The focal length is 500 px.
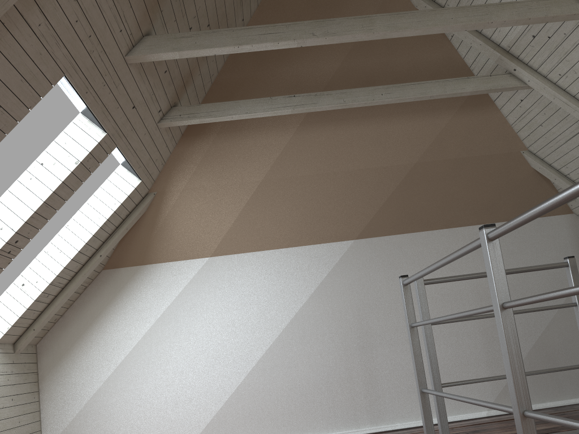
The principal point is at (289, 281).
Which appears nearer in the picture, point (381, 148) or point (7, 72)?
point (7, 72)

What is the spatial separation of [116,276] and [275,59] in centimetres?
172

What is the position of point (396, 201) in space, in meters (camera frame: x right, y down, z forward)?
(0.72, -0.54, 3.35)

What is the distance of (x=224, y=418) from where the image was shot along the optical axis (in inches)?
128

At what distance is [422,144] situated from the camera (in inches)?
126

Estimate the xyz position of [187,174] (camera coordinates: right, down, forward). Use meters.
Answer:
(-0.64, -0.67, 3.12)

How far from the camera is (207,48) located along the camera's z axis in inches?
82.0

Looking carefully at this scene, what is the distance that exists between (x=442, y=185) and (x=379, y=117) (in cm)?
65

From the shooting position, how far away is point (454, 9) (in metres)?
2.15

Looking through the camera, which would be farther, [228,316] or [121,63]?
[228,316]

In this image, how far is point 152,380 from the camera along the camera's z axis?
3259mm

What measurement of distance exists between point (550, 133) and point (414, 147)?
805 millimetres

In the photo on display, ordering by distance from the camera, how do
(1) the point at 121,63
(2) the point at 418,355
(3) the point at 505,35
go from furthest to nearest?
(3) the point at 505,35 → (1) the point at 121,63 → (2) the point at 418,355

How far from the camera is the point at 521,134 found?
320 centimetres

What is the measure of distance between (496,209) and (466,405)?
136 centimetres

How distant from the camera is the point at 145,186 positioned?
3.05 metres

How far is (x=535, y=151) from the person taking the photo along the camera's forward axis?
10.7 ft

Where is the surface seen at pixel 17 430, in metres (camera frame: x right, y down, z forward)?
(-1.58, 0.87, 2.90)

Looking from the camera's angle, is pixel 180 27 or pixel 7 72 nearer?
pixel 7 72

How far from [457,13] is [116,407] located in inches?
115

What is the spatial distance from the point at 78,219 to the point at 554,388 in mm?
3240

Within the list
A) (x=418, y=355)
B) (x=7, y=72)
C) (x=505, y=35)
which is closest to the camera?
(x=7, y=72)

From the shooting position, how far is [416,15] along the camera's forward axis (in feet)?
7.02
